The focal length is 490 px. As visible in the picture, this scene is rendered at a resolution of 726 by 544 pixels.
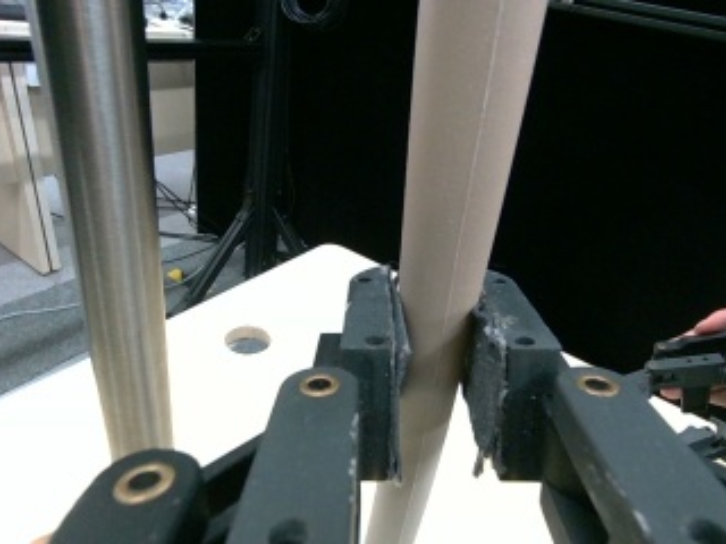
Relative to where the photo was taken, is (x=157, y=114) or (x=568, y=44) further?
(x=157, y=114)

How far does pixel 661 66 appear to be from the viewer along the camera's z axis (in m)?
0.843

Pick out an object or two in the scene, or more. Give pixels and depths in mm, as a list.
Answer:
- polished metal pole (116, 248): 108 mm
- handle (441, 261): 80 mm

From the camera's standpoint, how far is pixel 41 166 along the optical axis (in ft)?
4.732

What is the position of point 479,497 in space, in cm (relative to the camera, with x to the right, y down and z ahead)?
(9.8, 18.9, 40.5)

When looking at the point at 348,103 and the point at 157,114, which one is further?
the point at 157,114

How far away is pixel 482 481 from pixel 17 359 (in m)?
1.332

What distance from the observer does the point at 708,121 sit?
82.8 centimetres

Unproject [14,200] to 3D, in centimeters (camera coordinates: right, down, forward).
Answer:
(-102.0, -21.0, 149.0)

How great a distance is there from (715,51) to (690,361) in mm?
736

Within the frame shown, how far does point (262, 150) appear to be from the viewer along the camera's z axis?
1.459 m

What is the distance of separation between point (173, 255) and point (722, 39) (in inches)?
64.45

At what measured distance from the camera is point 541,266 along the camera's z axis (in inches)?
43.73

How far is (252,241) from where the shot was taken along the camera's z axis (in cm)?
157.1

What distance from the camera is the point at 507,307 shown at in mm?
90

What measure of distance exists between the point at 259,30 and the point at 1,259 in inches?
44.34

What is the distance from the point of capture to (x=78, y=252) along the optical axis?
0.357 feet

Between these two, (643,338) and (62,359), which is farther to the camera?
(62,359)
